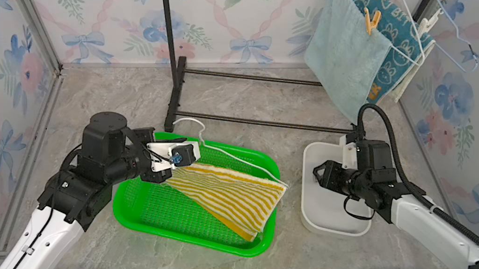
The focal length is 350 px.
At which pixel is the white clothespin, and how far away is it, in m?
(425, 24), 0.750 m
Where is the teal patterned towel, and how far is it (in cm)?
(381, 8), 85.3 cm
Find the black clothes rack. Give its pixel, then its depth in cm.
(174, 76), 110.4 cm
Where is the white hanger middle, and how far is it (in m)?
(408, 7), 0.702 m
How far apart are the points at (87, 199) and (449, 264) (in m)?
0.524
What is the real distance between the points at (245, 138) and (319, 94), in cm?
30.9
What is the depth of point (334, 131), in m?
1.064
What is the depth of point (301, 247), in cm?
85.4
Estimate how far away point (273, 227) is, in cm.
79.0
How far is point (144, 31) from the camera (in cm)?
116.6
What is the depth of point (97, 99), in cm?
114.6
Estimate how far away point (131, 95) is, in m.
1.149
